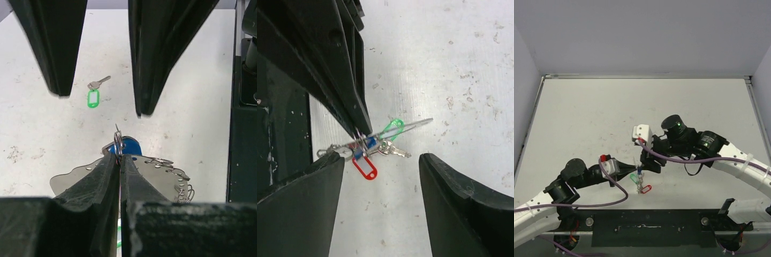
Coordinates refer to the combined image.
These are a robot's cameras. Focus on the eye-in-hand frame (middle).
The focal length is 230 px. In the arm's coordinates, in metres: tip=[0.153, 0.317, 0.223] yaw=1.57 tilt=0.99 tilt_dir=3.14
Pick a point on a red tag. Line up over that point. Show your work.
Red tag: pixel (364, 166)
Spot straight below the gripper: (382, 155)
Error right in the picture ≈ -0.028 m
Error up in the picture ≈ -0.017 m
Picture right, in the arm's axes = (cos(yaw), sin(yaw)) = (cos(1.57), sin(1.57)) = (0.001, 1.000)
Picture up, in the arm's axes = (-sin(yaw), cos(yaw)) = (-1.000, 0.001)
Move = error right × picture right + error up × picture up = -0.028 × (0.001, 1.000) + (-0.017) × (-1.000, 0.001) = (0.017, -0.028) m
New position = tip + move = (0.153, 0.317) + (0.017, -0.028) = (0.170, 0.289) m
Distance to move = √(0.017² + (-0.028)²) = 0.033 m
Lined up before moving (within 0.02 m)? 0.033 ≥ 0.02, so no
